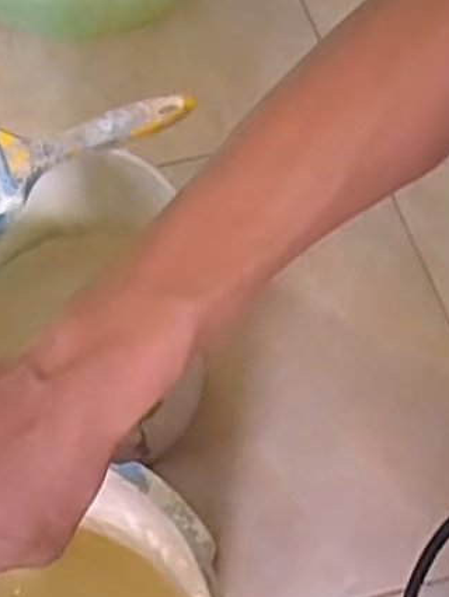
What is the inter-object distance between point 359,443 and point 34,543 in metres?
0.338

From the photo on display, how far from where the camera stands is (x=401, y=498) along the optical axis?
594 mm

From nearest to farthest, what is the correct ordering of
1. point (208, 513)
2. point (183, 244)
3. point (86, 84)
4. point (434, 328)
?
point (183, 244), point (208, 513), point (434, 328), point (86, 84)

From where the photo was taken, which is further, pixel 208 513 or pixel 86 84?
pixel 86 84

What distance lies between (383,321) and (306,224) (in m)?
0.367

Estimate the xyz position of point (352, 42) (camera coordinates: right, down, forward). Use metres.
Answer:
(0.050, -0.099, 0.325)

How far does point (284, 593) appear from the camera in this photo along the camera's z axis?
0.575m

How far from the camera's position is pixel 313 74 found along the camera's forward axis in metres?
0.327

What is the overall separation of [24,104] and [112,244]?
0.236m

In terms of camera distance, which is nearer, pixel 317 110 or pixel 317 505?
pixel 317 110

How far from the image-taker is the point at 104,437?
12.69 inches

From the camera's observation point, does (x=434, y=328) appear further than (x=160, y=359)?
Yes

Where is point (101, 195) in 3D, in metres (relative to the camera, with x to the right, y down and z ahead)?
(-0.087, -0.073, 0.590)

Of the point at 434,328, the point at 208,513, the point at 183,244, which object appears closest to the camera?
the point at 183,244

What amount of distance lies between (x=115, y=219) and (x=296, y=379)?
182 millimetres

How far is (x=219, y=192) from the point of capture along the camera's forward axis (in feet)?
1.043

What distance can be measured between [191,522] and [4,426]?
0.444 feet

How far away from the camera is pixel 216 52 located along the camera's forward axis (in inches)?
31.35

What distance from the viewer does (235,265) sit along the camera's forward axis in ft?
1.037

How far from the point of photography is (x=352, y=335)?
0.668 meters

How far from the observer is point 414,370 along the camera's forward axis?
25.46 inches

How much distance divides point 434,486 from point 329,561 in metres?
0.088

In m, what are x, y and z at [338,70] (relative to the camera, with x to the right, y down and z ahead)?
(0.044, -0.087, 0.321)
